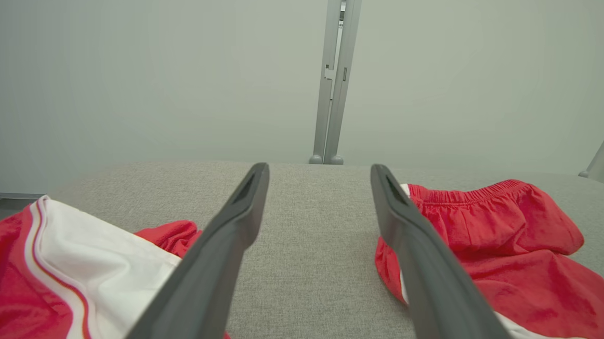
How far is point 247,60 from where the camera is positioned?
2.082ft

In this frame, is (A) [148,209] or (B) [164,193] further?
(B) [164,193]

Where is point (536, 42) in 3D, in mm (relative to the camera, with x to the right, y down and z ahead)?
(646, -348, 637)

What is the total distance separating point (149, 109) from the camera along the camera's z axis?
2.228 ft

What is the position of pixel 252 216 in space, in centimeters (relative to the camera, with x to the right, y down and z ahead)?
(-1.6, 1.5, 8.5)

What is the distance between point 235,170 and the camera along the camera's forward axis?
418mm

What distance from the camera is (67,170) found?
2.457ft

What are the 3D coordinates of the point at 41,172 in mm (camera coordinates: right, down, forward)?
(-768, 9, 746)

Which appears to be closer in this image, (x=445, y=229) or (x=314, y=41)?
(x=445, y=229)

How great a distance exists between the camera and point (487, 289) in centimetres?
21.1

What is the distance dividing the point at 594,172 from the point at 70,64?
1681mm

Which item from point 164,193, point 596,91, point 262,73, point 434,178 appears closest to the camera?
point 164,193

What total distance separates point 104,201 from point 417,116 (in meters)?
0.738

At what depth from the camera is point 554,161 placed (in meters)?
0.826

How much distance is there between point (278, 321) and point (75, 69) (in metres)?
0.774

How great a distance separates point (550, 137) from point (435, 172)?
2.130ft

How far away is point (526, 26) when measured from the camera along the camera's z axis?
0.617m

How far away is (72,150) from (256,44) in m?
0.606

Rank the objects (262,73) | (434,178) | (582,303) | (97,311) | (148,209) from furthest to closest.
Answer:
(262,73) > (434,178) > (148,209) > (582,303) > (97,311)

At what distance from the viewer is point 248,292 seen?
22.7cm

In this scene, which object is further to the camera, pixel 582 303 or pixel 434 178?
pixel 434 178

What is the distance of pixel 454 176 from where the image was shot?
45.8 cm

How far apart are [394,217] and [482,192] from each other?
0.853ft
